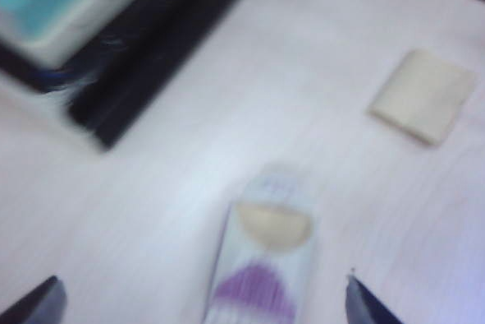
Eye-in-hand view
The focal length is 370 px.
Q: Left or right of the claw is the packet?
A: Right.
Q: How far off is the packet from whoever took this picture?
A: 276mm.
